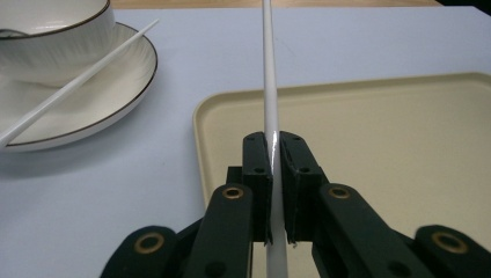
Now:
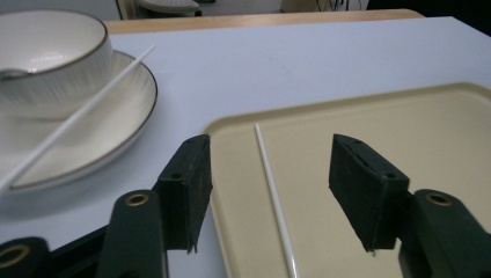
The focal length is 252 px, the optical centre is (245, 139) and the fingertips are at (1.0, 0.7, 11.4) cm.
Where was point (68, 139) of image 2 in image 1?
[67, 106]
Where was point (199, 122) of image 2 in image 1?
[198, 96]
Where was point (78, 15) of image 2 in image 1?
out of view
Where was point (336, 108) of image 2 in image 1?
[338, 91]
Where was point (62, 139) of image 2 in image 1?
[59, 105]
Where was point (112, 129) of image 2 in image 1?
[111, 98]
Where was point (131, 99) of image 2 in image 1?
[132, 71]
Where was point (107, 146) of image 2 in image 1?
[104, 114]
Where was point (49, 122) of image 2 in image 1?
[49, 88]
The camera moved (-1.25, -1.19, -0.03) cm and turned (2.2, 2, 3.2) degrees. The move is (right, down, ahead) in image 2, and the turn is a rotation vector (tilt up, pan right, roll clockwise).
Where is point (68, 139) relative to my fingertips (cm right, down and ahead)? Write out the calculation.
Match in image 1: (67, 106)
Lens distortion: small
Without the rotation = (67, 106) rotated by (-2.2, -2, -3.2) degrees = (53, 126)
Shift in x = 53 − 68 = -15 px
Pixels from centre = 53 − 245 = -192 px
Depth = (focal length × move right − pixels from centre × move ahead) / shift = (252 × (-1.25) − (-192) × (-0.03)) / (-15) = (-315 − 5.76) / (-15) = -320.76 / (-15) = 21.4 cm
Right of the camera ≈ -15.2 cm
Down from the camera ≈ 0.0 cm
From the fingertips = (right, down, depth) − fingertips = (-15.2, 0.0, 21.4) − (1.0, 0.7, 11.4) = (-16.2, -0.7, 10.0) cm
Between the fingers? no
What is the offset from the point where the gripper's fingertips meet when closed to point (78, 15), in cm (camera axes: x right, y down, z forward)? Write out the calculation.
Match in image 1: out of view, so can't triangulate
Estimated depth ≈ 23.7 cm
Right of the camera ≈ -15.9 cm
Down from the camera ≈ -11.8 cm
From the fingertips = (right, down, depth) − fingertips = (-15.9, -11.8, 23.7) − (1.0, 0.7, 11.4) = (-16.9, -12.5, 12.3) cm
Between the fingers? no
